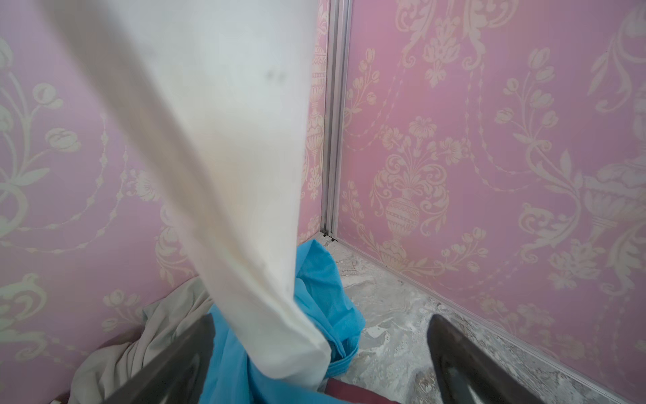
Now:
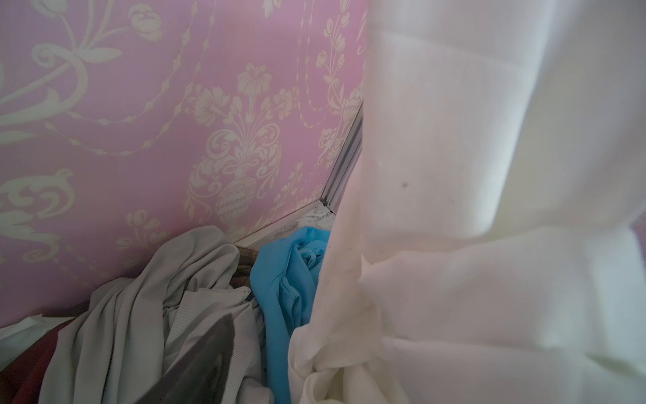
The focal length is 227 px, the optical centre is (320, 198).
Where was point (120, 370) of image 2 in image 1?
out of view
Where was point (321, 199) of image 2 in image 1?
[321, 229]
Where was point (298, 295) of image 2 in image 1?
hidden
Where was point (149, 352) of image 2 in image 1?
out of view
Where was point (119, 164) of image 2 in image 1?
[79, 256]
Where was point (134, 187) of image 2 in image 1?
[101, 272]
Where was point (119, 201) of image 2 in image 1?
[91, 287]
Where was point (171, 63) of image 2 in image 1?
[98, 162]
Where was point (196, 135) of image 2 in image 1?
[147, 211]
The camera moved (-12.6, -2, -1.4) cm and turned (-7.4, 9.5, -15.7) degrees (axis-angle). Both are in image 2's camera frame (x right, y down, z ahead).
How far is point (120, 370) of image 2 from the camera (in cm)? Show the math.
Same point in image 1: out of view, so can't triangulate
Depth by eye: about 20.1 cm
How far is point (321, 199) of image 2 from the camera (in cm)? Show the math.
Same point in image 1: (321, 229)
Lens distortion: small
With the camera's turn undone = (321, 229) rotated by (7.4, -9.5, 15.7) degrees = (279, 194)
Disparity in x = 279 - 321 = -42 px
Pixels from centre = 279 - 320 = -41 px
Depth = (focal length * move right - pixels from centre * move ahead) / disparity = (227 * (-12.6) - (-41) * (-1.4)) / (-42) = (-2860.2 - 57.4) / (-42) = -2917.6 / (-42) = 69.5 cm
